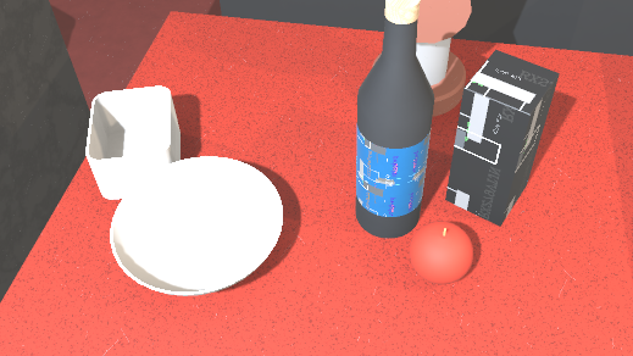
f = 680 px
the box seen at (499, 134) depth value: 69.8 cm.
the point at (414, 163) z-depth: 69.9 cm.
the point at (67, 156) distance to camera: 127.9 cm.
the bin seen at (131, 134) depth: 90.6 cm.
